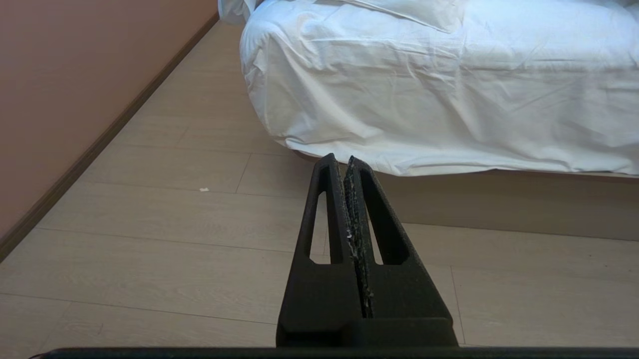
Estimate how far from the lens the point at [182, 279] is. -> 82.5 centimeters
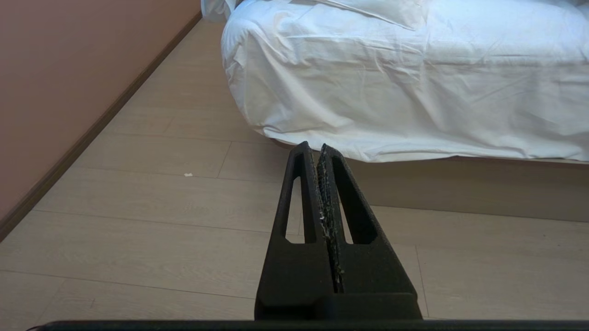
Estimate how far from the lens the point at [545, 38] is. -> 51.9 centimeters
